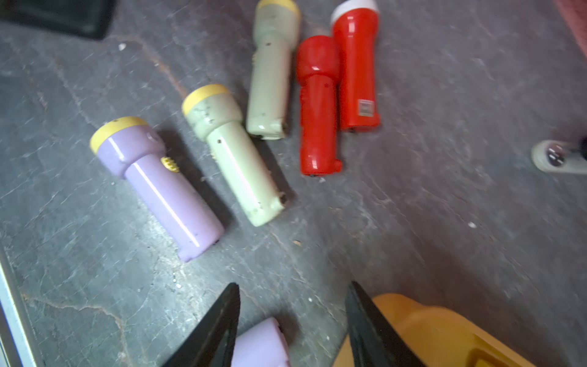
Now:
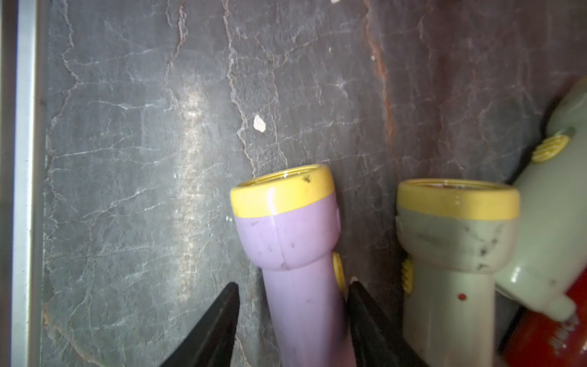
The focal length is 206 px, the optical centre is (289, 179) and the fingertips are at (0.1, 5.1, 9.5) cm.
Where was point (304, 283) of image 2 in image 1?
[142, 168]
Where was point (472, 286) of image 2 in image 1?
[219, 134]
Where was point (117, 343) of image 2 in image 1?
[76, 287]
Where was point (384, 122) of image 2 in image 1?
[178, 91]
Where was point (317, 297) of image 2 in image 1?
[152, 173]
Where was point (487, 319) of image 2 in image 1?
[230, 145]
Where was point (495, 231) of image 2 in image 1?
[205, 103]
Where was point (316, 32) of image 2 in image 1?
[119, 67]
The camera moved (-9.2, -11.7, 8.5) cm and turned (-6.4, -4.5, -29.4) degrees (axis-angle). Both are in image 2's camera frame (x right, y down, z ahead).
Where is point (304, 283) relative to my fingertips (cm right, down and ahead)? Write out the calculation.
In image 1: (142, 168)
Lens distortion: small
With the camera's turn undone = (142, 168) rotated by (6.4, 4.5, 29.4) degrees = (190, 81)
Parallax in y = 81 − 283 = -202 px
Pixels from centre = 81 − 179 = -98 px
Depth = (focal length × move down − pixels from centre × move ahead) ÷ parallax = (206 × (-11.7) − (-98) × 8.5) ÷ (-202) = (-2410.2 − (-833)) ÷ (-202) = -1577.2 ÷ (-202) = 7.8 cm
Right of the camera ≈ 0.6 cm
Down from the camera ≈ 3.7 cm
Offset = (right, down, depth) − fingertips = (0.6, 3.7, 7.8) − (0.1, 5.1, 9.5) = (0.5, -1.4, -1.7) cm
Between the fingers? no
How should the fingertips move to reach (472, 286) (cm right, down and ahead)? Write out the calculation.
In image 1: (219, 134)
Lens distortion: small
With the camera's turn undone = (219, 134) rotated by (6.4, 4.5, 29.4) degrees = (271, 86)
Parallax in x = 271 − 472 = -201 px
Pixels from centre = 271 − 289 = -18 px
Depth = (focal length × move right − pixels from centre × move ahead) ÷ parallax = (206 × (-9.2) − (-18) × 8.5) ÷ (-201) = (-1895.2 − (-153)) ÷ (-201) = -1742.2 ÷ (-201) = 8.7 cm
Right of the camera ≈ 7.7 cm
Down from the camera ≈ 4.2 cm
Offset = (right, down, depth) − fingertips = (7.7, 4.2, 8.7) − (0.1, 5.1, 9.5) = (7.6, -0.9, -0.8) cm
Between the fingers? no
